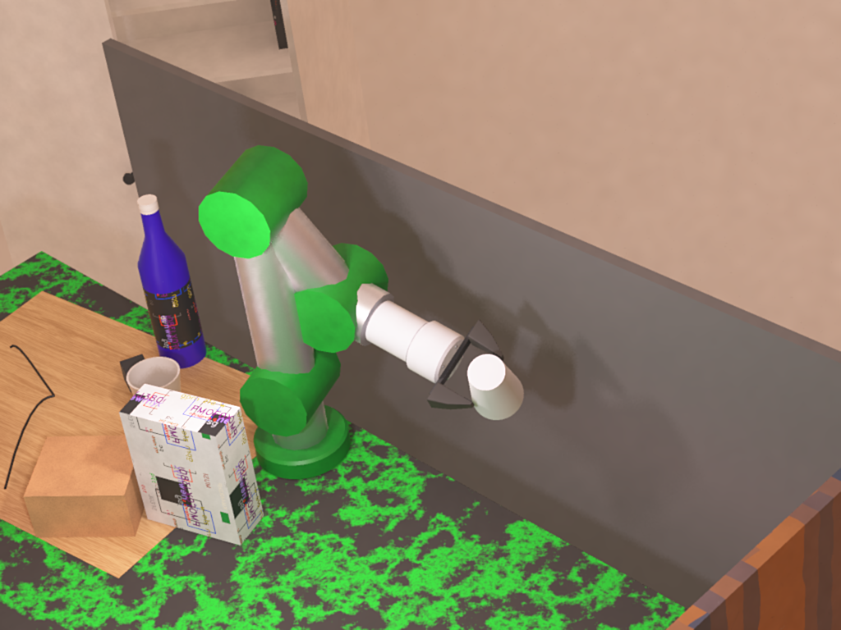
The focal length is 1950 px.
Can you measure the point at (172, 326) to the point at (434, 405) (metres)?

Approx. 0.6 m

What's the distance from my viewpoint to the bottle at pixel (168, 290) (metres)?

Approx. 3.0 m

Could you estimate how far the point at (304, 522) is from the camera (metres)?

Approx. 2.8 m

